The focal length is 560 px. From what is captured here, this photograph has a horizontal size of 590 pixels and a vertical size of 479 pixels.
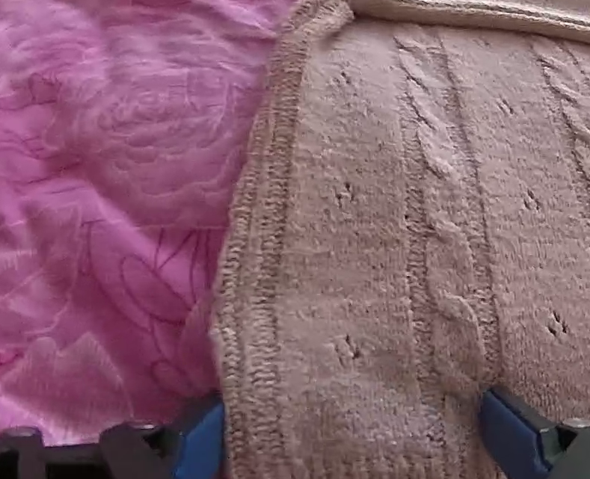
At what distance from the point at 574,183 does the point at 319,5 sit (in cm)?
13.0

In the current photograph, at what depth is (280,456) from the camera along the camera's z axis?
0.139 meters

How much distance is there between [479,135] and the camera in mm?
206

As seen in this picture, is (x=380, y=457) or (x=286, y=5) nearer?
(x=380, y=457)

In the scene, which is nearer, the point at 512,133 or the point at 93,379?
the point at 93,379

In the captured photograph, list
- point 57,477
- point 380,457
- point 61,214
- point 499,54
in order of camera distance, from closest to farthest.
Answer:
point 57,477
point 380,457
point 61,214
point 499,54

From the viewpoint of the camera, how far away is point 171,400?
0.493 feet

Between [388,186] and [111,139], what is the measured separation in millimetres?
105

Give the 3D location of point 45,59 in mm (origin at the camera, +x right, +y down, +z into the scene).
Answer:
(-117, -84, 231)

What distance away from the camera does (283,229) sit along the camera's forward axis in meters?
0.173

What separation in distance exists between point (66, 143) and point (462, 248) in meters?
0.153

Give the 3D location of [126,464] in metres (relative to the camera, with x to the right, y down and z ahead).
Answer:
(-0.029, 0.036, 0.083)

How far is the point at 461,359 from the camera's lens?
0.508 feet

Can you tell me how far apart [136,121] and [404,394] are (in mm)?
140

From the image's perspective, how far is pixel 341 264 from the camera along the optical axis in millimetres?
168

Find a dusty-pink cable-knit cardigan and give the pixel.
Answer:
[538,222]

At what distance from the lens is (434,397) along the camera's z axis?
0.149 metres

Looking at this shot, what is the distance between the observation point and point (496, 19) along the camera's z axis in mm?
252
